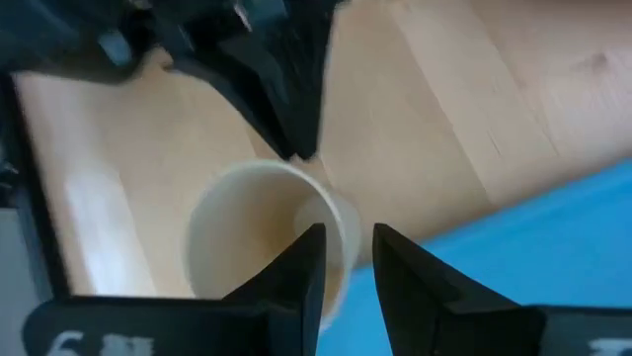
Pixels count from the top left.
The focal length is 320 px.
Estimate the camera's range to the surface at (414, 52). 22.9 centimeters
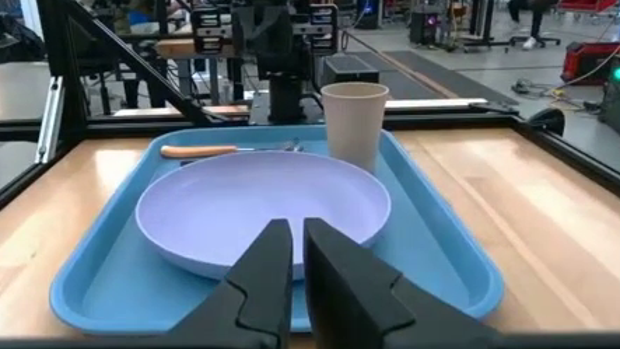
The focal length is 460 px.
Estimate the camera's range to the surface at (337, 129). 54.8 centimeters
